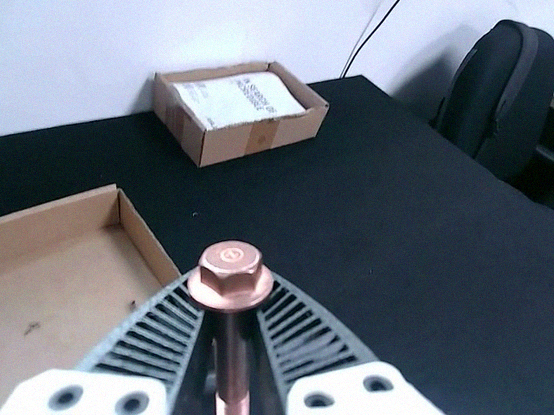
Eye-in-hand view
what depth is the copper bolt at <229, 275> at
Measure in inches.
4.0 inches
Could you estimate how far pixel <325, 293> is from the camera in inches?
15.7 inches
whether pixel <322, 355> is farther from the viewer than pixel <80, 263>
Nope
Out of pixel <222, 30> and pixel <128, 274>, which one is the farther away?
Pixel <222, 30>
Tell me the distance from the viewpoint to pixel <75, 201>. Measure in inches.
14.7 inches
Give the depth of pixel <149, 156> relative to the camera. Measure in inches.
20.1 inches
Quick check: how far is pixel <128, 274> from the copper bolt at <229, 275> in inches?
12.1 inches
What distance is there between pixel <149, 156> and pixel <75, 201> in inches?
5.9 inches
